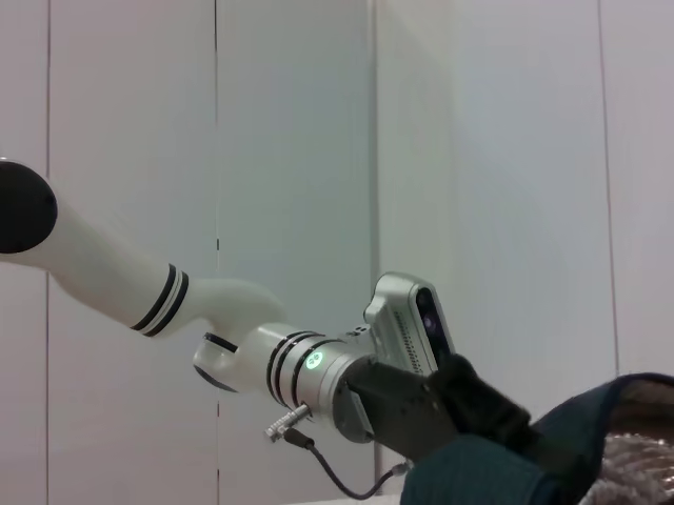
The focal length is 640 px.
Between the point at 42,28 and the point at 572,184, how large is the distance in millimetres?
1264

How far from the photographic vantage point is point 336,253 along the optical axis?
1.524 m

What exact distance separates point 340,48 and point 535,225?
0.880 m

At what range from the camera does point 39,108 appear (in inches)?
57.47

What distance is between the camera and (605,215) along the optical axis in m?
0.737

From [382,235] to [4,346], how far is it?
87.1 centimetres

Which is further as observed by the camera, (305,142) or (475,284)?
(305,142)

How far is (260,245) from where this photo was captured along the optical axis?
1.504 meters

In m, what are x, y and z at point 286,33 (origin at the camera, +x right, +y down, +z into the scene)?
(-0.138, -0.540, 1.551)

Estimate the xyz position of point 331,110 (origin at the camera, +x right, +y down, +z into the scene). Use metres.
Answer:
(-0.031, -0.352, 1.549)

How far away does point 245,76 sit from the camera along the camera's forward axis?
1.530 meters

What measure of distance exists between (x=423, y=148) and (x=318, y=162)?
0.363 m

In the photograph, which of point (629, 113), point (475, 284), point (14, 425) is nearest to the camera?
point (629, 113)

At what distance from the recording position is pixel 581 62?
776 millimetres

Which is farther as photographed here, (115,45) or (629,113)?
(115,45)

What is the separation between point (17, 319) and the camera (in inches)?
55.67

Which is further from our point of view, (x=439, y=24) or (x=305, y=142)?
(x=305, y=142)

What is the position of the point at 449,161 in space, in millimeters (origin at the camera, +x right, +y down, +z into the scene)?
(186, -167, 1128)

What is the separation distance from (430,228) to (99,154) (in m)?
0.789

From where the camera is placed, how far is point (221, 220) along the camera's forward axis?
149.7 cm

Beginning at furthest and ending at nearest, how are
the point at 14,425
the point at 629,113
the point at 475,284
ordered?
the point at 14,425, the point at 475,284, the point at 629,113

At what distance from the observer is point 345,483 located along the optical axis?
149.2cm

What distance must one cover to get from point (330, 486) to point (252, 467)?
185 millimetres
